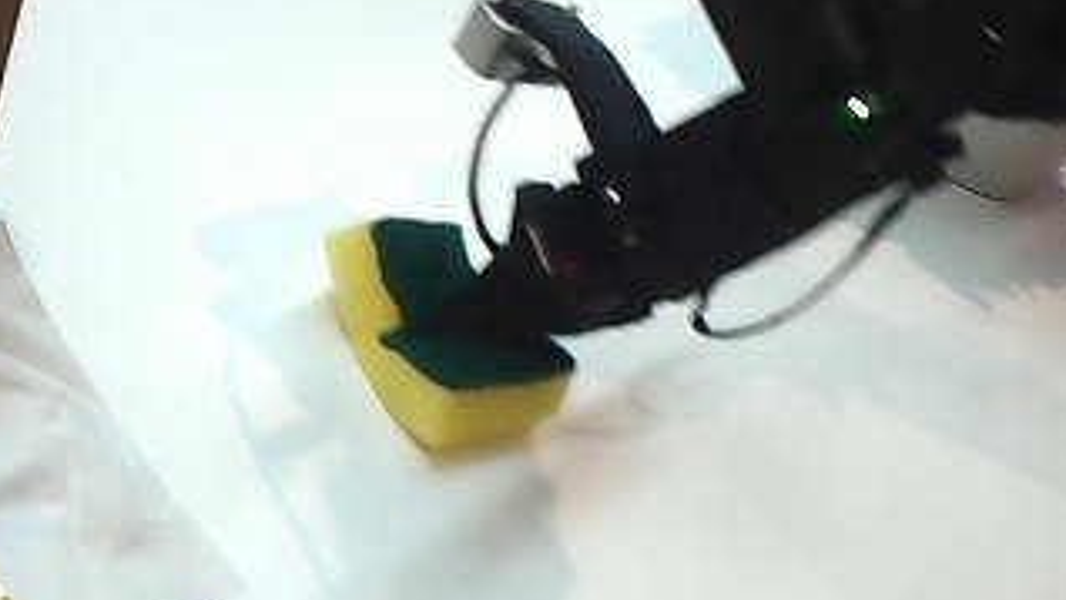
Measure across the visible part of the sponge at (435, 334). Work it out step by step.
Actual size ≈ 10.6 cm
Edge pixels: (342, 229), (522, 432)
Apparent size = √((522 - 342)² + (432 - 229)²) = 271 px
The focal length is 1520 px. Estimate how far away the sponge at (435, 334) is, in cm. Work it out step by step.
Distance from the camera = focal length · actual size / apparent size = 1520 · 10.6 / 271 = 59.5 cm
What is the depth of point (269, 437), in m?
0.540
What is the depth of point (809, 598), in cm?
61.0
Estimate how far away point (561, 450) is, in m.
0.607
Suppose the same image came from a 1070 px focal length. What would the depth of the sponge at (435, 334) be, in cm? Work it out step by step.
Distance from the camera = focal length · actual size / apparent size = 1070 · 10.6 / 271 = 41.9 cm
